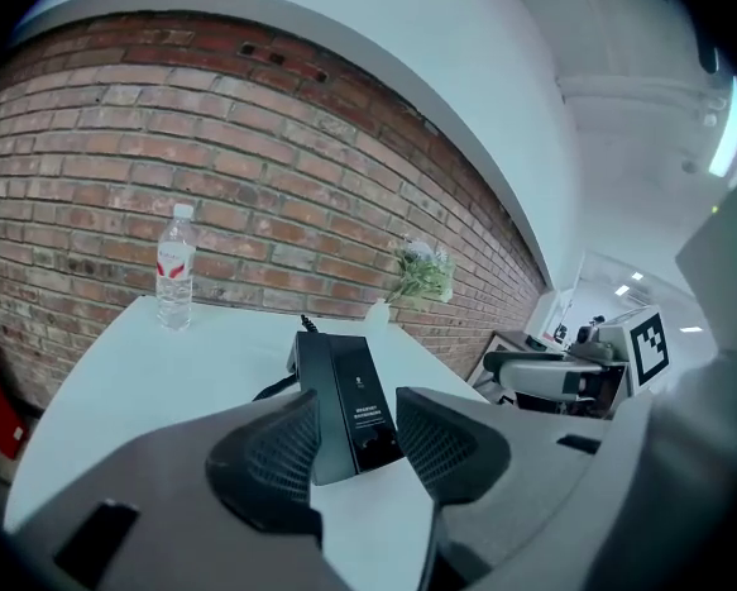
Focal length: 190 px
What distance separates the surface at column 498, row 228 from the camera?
0.903 m
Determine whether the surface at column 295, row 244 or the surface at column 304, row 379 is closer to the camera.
The surface at column 304, row 379
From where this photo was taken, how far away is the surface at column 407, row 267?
0.467 m
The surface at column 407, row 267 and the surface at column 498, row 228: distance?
0.804 m
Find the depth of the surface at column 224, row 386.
0.228 m
